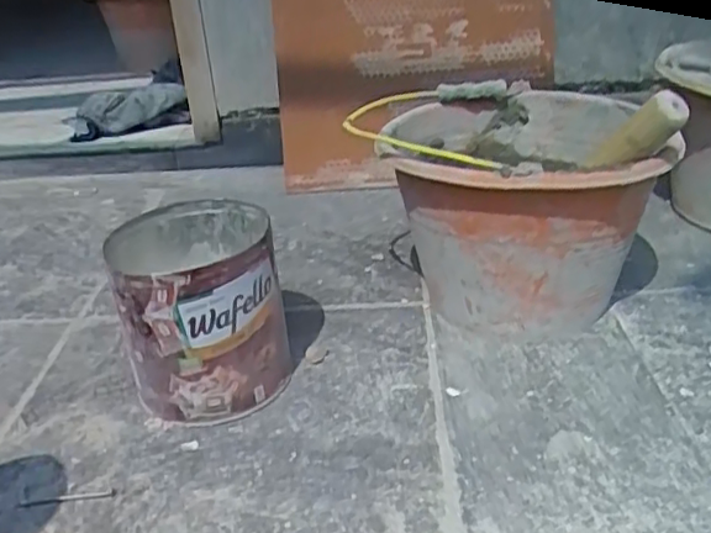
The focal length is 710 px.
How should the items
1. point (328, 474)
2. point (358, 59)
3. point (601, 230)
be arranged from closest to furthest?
point (328, 474) < point (601, 230) < point (358, 59)

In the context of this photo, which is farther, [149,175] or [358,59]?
[149,175]

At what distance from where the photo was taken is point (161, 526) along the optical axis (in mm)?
546

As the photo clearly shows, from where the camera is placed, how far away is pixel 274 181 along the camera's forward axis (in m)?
1.174

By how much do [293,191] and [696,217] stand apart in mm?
581

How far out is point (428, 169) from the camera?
0.624 m

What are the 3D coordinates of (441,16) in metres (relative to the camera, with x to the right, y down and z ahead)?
(0.125, -0.366, 1.041)

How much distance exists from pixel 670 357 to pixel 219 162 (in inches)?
33.25

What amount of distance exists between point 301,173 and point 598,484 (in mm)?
734

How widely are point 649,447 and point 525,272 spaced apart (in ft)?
0.607

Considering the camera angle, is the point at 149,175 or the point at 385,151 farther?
the point at 149,175

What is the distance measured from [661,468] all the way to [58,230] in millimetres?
895

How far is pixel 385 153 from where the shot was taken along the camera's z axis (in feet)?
2.276

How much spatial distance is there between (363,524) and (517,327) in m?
0.270

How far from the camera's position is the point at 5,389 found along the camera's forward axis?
2.382ft

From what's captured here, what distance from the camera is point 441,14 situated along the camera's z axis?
1054 millimetres

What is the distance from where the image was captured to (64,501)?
0.571 metres

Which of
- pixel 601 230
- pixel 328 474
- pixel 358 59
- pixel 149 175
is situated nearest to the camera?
pixel 328 474

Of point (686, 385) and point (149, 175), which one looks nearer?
point (686, 385)

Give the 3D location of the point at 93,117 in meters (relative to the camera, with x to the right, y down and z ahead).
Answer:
(-0.486, -0.275, 1.318)

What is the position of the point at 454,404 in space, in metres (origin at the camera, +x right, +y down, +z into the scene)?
(0.090, 0.124, 0.644)

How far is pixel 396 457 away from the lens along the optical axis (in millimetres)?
592

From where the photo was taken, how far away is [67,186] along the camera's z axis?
49.33 inches
